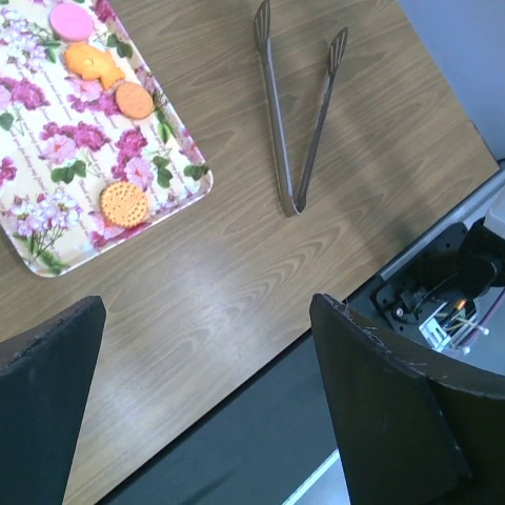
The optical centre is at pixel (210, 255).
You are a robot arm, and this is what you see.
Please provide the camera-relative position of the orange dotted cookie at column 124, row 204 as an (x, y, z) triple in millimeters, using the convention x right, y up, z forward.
(-88, 52, 418)
